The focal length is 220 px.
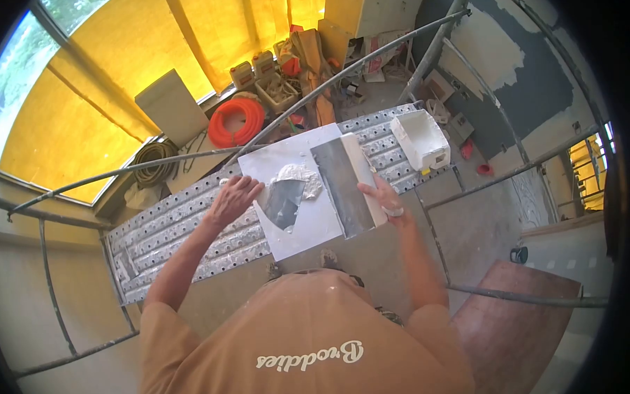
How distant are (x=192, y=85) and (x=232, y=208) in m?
1.336

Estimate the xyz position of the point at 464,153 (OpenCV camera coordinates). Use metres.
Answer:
(1.472, -0.434, 1.692)

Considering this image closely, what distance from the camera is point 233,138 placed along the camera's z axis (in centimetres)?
138.8

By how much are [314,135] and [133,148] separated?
1603 millimetres

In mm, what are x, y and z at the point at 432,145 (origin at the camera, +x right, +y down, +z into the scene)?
(534, -235, 847)

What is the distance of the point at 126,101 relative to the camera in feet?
3.044

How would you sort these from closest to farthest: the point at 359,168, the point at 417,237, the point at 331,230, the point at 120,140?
the point at 417,237 < the point at 359,168 < the point at 331,230 < the point at 120,140

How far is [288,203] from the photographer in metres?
0.540

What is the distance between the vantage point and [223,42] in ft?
3.692

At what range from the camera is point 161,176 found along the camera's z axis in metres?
1.393

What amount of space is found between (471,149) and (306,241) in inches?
77.85

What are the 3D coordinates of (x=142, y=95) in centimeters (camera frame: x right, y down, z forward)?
(-115.3, -73.0, 99.3)

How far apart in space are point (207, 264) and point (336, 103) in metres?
1.481

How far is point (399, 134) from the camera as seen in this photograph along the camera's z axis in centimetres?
82.7

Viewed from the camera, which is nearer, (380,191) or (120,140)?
(380,191)

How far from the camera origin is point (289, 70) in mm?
1488

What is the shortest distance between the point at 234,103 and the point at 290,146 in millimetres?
923

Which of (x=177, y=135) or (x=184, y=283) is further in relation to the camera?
(x=177, y=135)

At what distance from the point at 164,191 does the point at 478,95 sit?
3014mm

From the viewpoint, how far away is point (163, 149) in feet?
4.506

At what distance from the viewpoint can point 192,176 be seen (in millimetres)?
1475

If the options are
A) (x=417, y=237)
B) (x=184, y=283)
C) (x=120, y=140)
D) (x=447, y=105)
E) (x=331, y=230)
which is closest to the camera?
(x=184, y=283)

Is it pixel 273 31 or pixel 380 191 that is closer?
pixel 380 191
